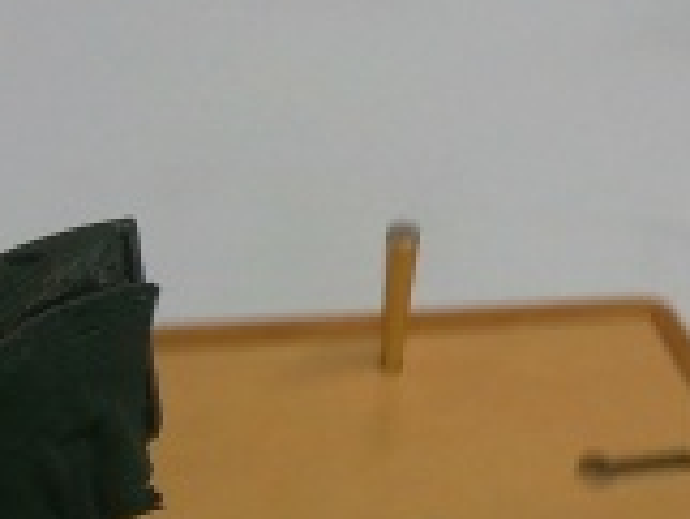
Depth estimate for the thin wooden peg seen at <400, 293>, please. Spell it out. nine inches
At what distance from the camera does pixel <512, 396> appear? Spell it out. nine inches
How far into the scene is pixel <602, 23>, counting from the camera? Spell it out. nineteen inches
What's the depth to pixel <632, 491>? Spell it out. eight inches
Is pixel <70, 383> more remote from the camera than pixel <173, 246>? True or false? false
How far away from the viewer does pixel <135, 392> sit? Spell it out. three inches
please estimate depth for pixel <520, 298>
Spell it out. twelve inches
